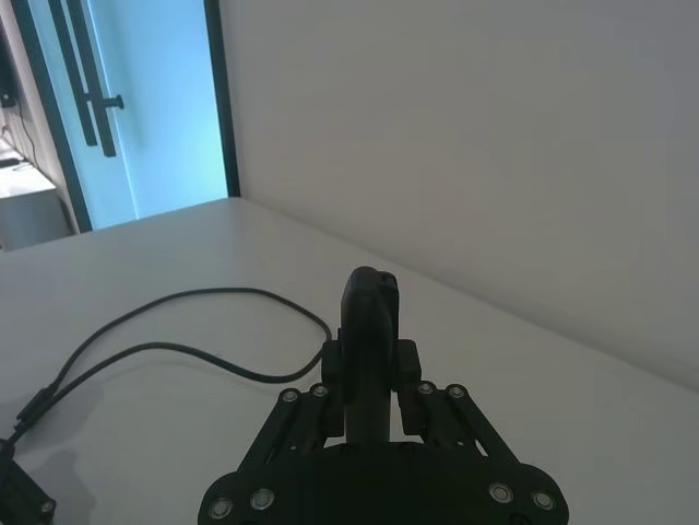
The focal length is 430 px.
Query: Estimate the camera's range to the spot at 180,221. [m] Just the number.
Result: 0.632
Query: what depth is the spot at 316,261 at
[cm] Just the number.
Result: 50.8
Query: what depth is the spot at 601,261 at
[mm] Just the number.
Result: 349
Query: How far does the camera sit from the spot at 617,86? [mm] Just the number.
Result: 305
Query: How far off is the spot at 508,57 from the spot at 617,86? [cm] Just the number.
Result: 9.0
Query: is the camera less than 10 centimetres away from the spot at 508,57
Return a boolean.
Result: false
